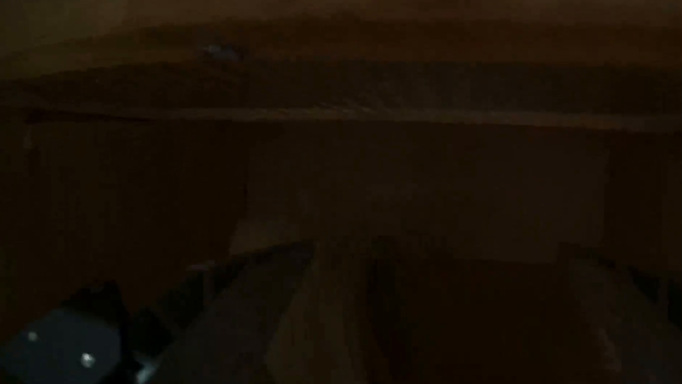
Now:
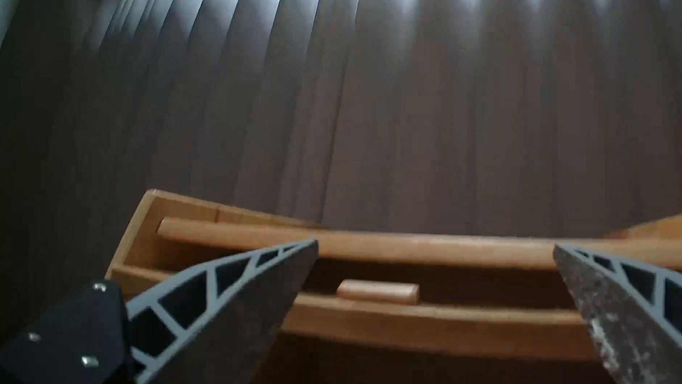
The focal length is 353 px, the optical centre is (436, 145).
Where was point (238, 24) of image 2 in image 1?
out of view
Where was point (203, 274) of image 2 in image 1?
on the gripper
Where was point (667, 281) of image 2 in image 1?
on the gripper
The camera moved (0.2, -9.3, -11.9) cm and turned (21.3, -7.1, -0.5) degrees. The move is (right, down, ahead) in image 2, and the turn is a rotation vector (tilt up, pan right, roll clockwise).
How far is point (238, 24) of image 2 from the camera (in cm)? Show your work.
In image 1: out of view, so can't triangulate
Estimated depth ≈ 139.8 cm
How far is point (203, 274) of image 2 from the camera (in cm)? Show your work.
In image 1: it moves with the camera, so can't triangulate
Estimated depth ≈ 8.0 cm
